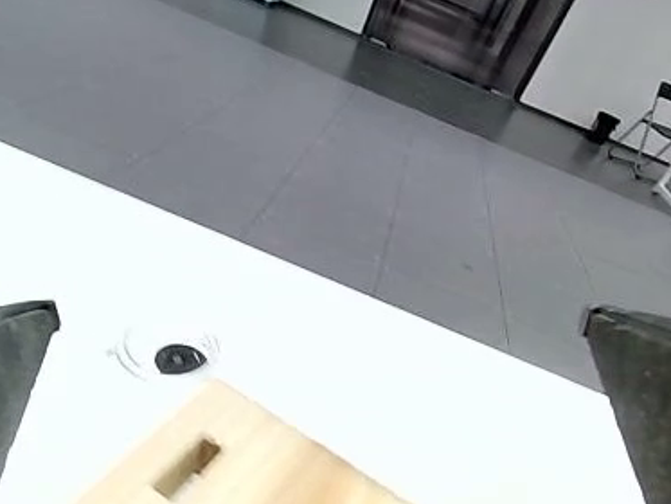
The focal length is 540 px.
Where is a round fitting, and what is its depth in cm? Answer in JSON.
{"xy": [177, 357], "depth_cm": 35.8}
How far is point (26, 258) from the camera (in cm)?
38.0
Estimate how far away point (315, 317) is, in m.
0.431
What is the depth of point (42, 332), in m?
0.094
